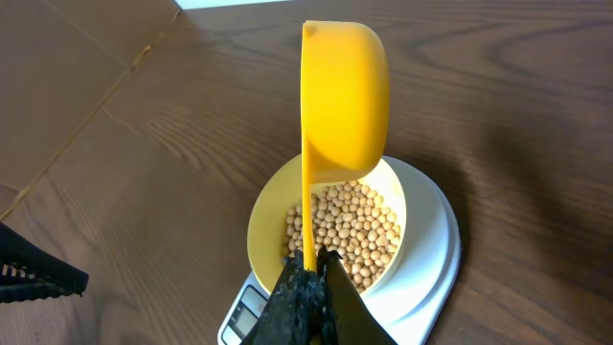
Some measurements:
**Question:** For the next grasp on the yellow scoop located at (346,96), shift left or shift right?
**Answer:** That's right.

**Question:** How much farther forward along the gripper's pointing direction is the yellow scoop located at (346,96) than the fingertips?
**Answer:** About 0.029m along the axis.

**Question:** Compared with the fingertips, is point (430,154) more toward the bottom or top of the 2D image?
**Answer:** Point (430,154) is nearer the top of the 2D image than the fingertips.

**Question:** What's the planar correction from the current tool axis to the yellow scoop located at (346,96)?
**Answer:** Move 0.014m to the right and 0.051m up.

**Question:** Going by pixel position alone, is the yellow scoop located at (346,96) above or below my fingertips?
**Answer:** In the 2D image, the yellow scoop located at (346,96) is above the fingertips.

